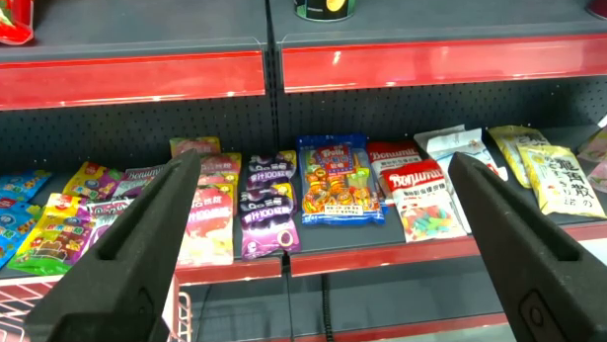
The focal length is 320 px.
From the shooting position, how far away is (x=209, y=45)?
0.963 ft

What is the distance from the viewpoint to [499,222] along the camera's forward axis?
3.71 inches

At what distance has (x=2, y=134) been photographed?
26.50 inches

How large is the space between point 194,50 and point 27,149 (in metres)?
0.66

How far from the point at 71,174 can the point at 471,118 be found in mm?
983

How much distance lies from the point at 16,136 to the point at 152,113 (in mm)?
299

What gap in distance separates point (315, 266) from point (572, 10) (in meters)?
0.52

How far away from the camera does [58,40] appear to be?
0.31 m

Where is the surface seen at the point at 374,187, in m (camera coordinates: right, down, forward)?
(0.152, 0.035, 0.677)

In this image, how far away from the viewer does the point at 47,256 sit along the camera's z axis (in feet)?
1.99

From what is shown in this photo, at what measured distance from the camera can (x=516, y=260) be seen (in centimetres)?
8.7

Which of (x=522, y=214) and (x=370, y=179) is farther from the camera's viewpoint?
(x=370, y=179)

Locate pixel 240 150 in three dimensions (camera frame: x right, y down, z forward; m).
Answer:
(-0.151, -0.048, 0.781)

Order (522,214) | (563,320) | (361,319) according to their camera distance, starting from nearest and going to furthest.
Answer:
(563,320), (522,214), (361,319)

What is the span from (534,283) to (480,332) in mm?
1162

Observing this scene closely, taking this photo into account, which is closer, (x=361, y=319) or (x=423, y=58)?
(x=423, y=58)

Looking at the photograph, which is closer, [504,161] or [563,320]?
[563,320]

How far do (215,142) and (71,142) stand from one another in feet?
1.02

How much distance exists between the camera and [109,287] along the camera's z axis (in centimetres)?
6.7

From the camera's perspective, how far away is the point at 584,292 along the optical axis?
0.226ft

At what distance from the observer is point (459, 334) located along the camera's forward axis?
0.99 meters

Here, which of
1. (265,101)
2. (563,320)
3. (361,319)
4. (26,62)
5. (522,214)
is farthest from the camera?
(361,319)

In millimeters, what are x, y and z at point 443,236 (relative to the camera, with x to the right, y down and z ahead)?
(275, 129, 621)
